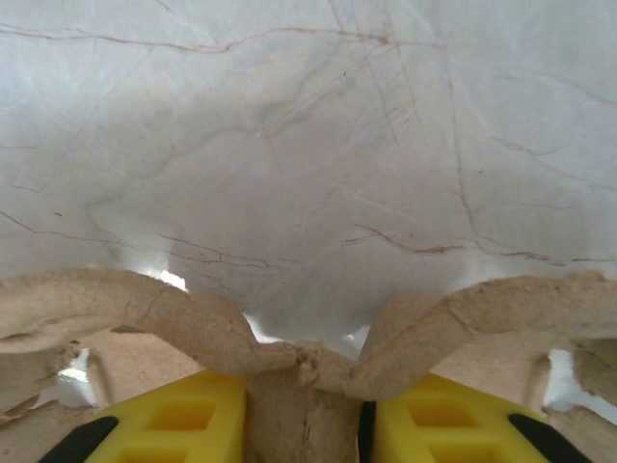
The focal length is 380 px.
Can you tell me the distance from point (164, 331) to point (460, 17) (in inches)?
3.54

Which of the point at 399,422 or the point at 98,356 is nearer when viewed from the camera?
the point at 399,422

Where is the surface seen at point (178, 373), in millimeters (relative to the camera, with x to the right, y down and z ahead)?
(-35, 39, 105)

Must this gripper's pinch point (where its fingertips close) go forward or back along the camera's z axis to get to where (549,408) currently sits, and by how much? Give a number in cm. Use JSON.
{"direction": "forward", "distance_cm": 2.0}

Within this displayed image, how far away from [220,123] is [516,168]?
74 millimetres

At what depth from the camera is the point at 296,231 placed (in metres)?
0.102

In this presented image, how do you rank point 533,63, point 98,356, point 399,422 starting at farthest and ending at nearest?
point 98,356, point 533,63, point 399,422

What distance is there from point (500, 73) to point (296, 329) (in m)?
0.084

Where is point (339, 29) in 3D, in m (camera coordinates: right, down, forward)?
(0.008, -0.046, 0.086)

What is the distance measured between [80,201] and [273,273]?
0.183 feet

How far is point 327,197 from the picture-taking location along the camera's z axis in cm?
9.8

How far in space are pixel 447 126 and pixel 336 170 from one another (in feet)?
0.094

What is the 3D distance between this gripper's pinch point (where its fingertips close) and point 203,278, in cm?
4.0

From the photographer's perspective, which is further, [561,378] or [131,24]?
[561,378]

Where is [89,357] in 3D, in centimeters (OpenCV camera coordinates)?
(-6.2, 3.6, 10.9)

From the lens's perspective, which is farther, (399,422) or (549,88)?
(549,88)

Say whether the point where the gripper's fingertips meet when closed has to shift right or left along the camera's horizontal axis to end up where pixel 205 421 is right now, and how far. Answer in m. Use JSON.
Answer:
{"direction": "left", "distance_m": 0.020}

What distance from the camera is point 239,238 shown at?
10.3 cm

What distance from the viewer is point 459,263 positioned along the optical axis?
4.02 inches

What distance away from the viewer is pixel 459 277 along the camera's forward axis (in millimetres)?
103

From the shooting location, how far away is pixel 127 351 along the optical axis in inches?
4.15

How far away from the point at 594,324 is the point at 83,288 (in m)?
0.085

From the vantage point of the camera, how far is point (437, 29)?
85 mm

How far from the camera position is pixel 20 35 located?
0.293 feet

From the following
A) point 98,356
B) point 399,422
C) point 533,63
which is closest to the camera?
point 399,422

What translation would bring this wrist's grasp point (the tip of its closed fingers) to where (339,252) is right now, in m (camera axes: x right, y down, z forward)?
(0.008, -0.030, 0.010)

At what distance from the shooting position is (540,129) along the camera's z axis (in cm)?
9.0
